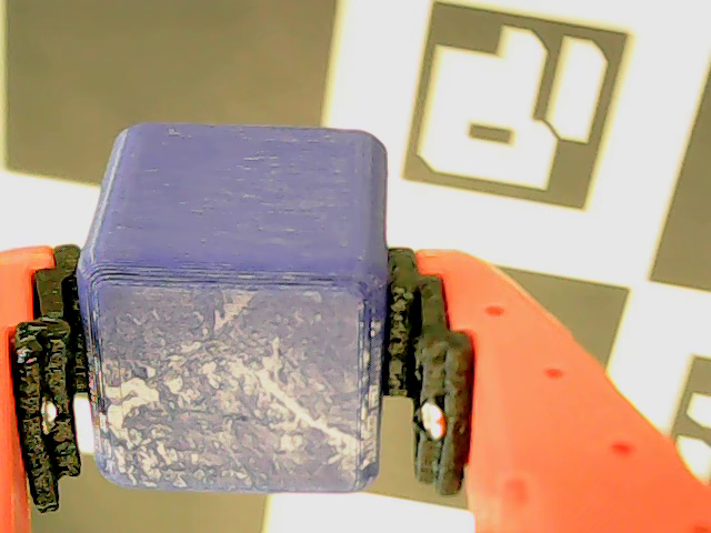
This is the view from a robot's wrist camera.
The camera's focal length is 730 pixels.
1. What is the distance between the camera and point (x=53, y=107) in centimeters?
10.8 cm.
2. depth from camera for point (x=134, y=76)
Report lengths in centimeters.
10.5 cm.
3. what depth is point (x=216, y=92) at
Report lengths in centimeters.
10.6 cm.
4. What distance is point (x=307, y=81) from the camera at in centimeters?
10.5 cm.
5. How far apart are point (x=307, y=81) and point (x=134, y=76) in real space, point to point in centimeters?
2.6 cm.
